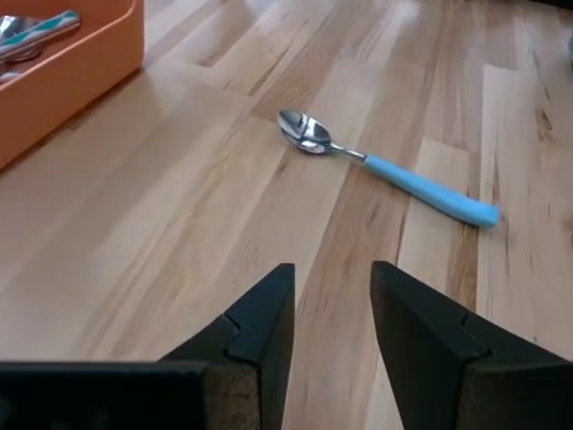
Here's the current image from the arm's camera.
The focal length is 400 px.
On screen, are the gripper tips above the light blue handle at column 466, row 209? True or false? False.
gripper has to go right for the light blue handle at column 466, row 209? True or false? True.
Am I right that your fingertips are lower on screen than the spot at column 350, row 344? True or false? False.
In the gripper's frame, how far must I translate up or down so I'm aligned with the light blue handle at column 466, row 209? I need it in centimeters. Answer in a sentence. The gripper's vertical error to the light blue handle at column 466, row 209, expressed in its own frame, is 2.4 cm down.
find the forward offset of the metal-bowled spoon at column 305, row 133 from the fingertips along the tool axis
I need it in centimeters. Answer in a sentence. In the gripper's forward direction, the gap from the tips to the metal-bowled spoon at column 305, row 133 measures 17.6 cm.
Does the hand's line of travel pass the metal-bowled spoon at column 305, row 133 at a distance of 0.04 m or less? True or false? True.
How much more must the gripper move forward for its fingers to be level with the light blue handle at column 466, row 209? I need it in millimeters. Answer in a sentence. The along-axis distance from the fingertips to the light blue handle at column 466, row 209 works out to 129 mm.
